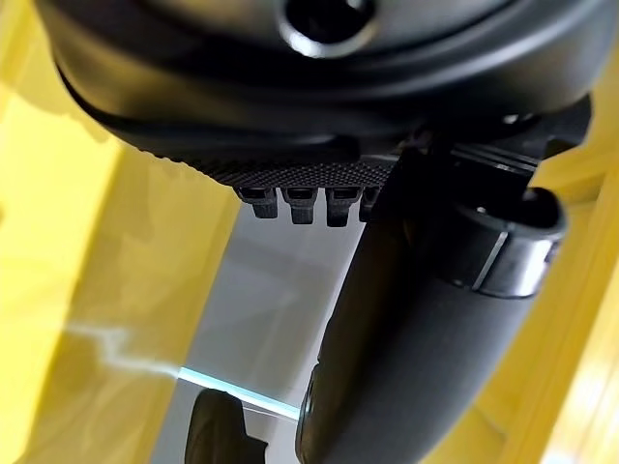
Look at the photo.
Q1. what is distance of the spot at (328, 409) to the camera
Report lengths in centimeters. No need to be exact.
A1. around 9cm

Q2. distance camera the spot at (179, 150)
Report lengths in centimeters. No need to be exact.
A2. around 6cm

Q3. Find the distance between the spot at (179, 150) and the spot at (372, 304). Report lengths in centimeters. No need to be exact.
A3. around 5cm

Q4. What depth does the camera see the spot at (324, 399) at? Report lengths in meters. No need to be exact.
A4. around 0.09m

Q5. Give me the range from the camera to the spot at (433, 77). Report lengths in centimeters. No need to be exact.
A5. around 5cm

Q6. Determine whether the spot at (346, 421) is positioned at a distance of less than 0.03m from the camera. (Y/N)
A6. N

